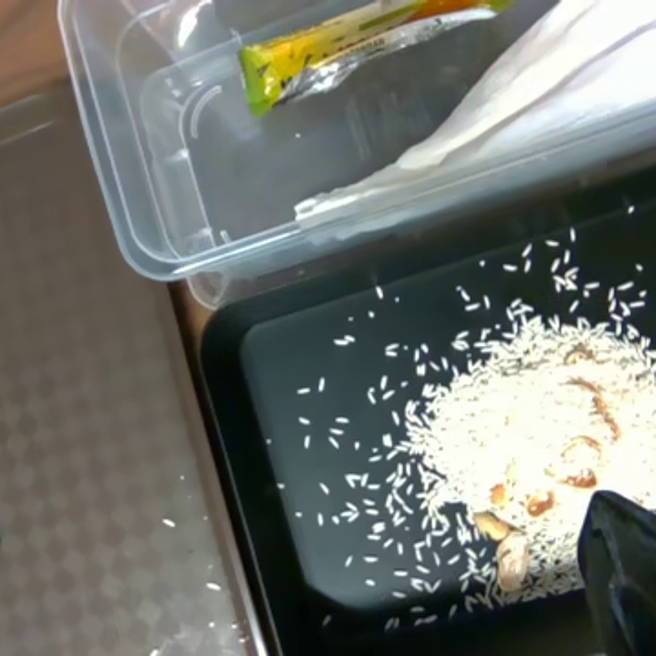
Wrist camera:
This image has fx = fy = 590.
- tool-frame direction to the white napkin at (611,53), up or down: up
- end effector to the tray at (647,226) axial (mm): 206
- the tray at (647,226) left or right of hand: right
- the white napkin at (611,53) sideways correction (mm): 153 to the right
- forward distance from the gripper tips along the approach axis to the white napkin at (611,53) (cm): 23
